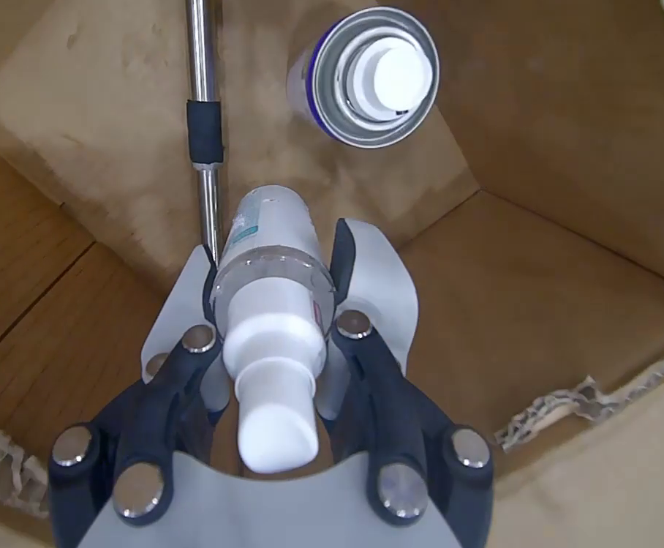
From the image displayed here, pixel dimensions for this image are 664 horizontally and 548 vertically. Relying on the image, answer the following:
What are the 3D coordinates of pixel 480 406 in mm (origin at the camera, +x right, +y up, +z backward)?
(61, -56, -162)

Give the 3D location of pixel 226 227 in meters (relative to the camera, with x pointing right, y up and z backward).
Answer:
(-0.070, 0.028, -0.226)

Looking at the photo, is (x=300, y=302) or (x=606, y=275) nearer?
(x=300, y=302)

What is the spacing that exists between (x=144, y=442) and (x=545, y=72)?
0.155 metres

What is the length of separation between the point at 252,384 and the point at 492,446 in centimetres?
11.7

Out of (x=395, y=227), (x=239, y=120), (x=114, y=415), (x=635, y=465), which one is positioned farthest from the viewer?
(x=395, y=227)

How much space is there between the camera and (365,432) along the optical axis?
7.6cm

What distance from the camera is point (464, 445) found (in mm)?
71

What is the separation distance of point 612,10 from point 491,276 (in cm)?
13.6

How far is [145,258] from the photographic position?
22.9 centimetres

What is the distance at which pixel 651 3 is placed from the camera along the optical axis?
2.83 inches

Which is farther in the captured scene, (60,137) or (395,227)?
(395,227)

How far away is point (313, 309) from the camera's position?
0.089m

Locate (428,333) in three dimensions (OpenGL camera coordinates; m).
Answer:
(0.050, -0.033, -0.202)

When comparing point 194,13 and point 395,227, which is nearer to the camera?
point 194,13

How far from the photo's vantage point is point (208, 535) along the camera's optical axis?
0.054 m

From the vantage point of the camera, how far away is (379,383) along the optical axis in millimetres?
79

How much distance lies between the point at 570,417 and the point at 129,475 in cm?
14.8

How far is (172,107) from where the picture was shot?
0.183 meters

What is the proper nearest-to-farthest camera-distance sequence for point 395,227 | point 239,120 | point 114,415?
point 114,415 → point 239,120 → point 395,227

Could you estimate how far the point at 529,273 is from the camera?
186 mm

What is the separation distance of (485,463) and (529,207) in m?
0.173

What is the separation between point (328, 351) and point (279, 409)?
25 millimetres
